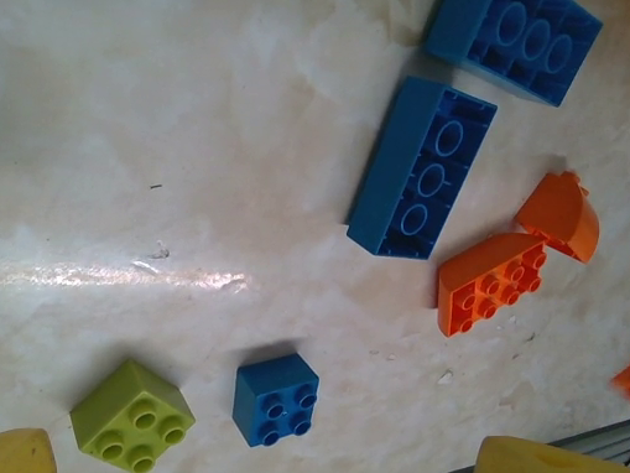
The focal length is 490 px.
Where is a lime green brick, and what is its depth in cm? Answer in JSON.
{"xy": [131, 415], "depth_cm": 17.1}
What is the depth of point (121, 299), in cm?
17.0
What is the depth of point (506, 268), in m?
0.242
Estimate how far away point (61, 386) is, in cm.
17.6
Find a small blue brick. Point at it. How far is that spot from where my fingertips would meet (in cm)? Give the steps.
Where the fingertips would meet: at (265, 456), depth: about 9.4 cm
Small blue brick: at (275, 398), depth: about 20.7 cm
Ahead = object depth - fingertip depth = 20.7 - 9.4 = 11.3 cm
Right of the fingertips: about 0.5 cm
Down from the fingertips: about 1.6 cm
Total distance = sqrt(ahead^2 + right^2 + down^2) = sqrt(11.3^2 + 0.5^2 + 1.6^2) = 11.4 cm
